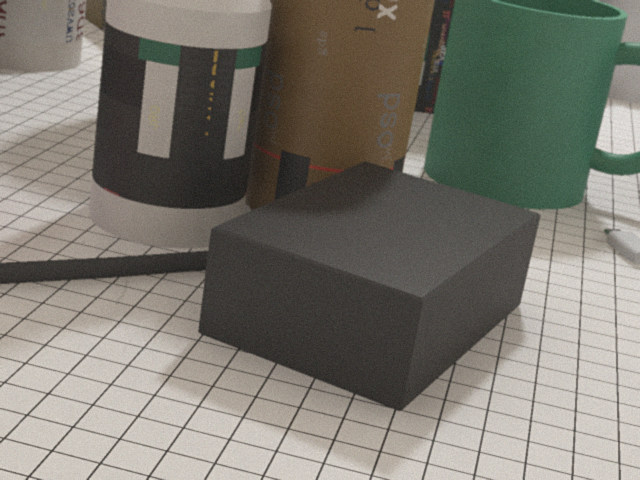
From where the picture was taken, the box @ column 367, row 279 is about 33.0 cm away.
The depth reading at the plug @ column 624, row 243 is 48.6 cm.
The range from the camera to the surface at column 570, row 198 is 53.7 cm.
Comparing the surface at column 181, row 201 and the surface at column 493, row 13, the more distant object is the surface at column 493, row 13.
